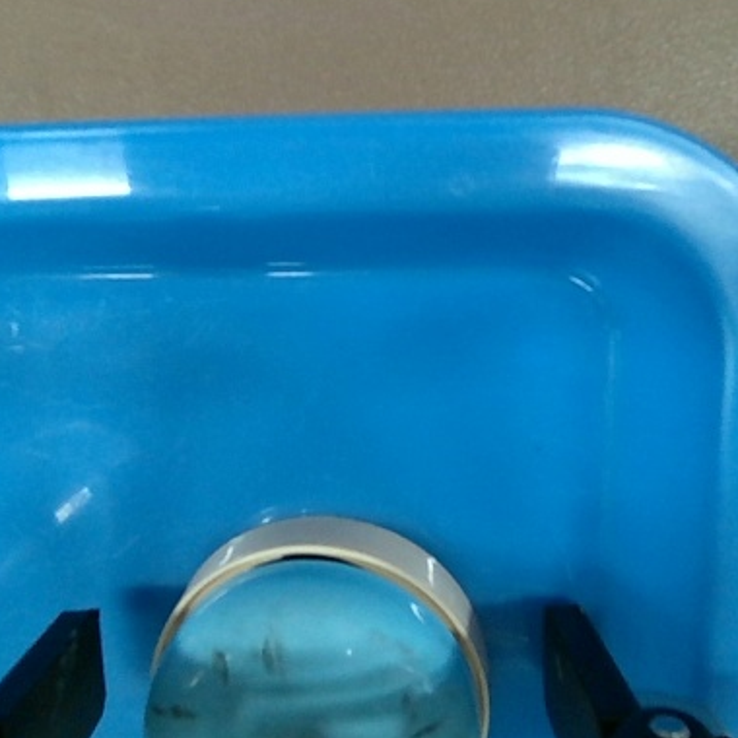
Could the fingertips reach the round bell at x=317, y=663 only by traveling more than 1 inch in a straight line?
Answer: Yes.
The tray at x=329, y=362 needs to end up where the round bell at x=317, y=663 is; how far left/right, up/down and forward/back should it go by the camera's axes? I need it in inches. Roughly is fine.
Answer: 0 inches left, then 2 inches down, then 1 inch back.
